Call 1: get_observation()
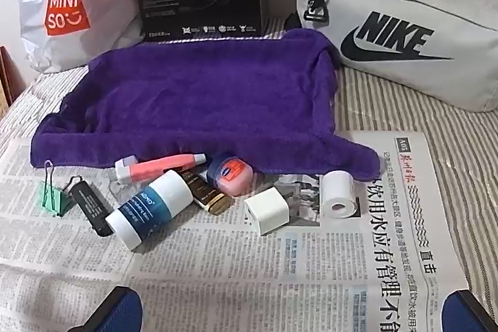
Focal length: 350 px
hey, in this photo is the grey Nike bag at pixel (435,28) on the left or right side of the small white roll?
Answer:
right
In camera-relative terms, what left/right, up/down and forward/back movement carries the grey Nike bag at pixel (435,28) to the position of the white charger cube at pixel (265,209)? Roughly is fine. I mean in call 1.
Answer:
189 millimeters left, 206 millimeters down, 79 millimeters back
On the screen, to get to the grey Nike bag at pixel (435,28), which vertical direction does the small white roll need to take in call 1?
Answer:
up
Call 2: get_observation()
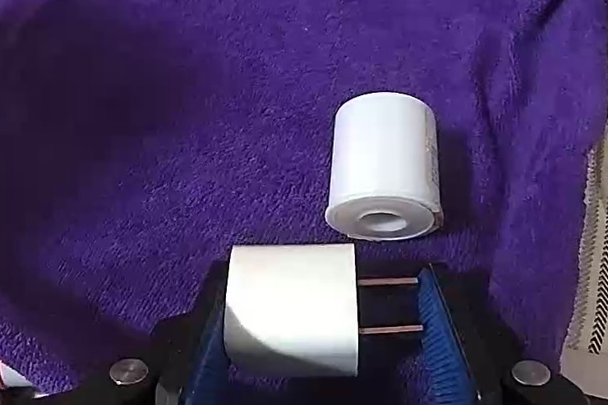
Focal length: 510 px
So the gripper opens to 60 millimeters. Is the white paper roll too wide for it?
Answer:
no
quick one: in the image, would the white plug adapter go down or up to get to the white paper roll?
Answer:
up
